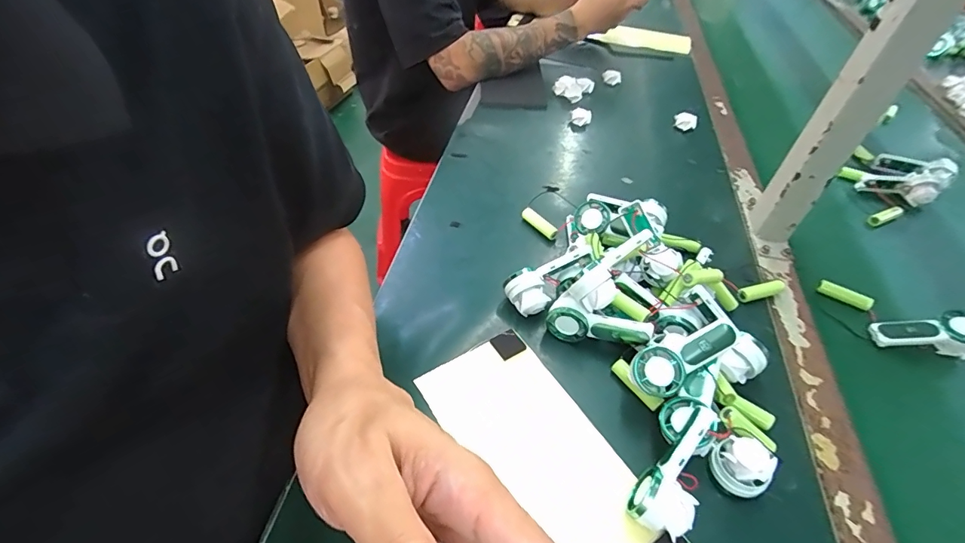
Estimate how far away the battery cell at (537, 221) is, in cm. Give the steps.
Edge pixels: (522, 211), (555, 237)
True size ~ 5.3 cm
Size in the image = sqrt((555 - 522)**2 + (237 - 211)**2) = 42 px
Focal length ~ 450 px
Distance from the camera = focal length * true size / size in the image = 450 * 5.3 / 42 = 56.8 cm
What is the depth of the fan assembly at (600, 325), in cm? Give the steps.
Edge pixels: (548, 309), (647, 342)
True size ~ 10.0 cm
Size in the image = sqrt((647 - 548)**2 + (342 - 309)**2) = 104 px
Distance from the camera = focal length * true size / size in the image = 450 * 10.0 / 104 = 43.3 cm
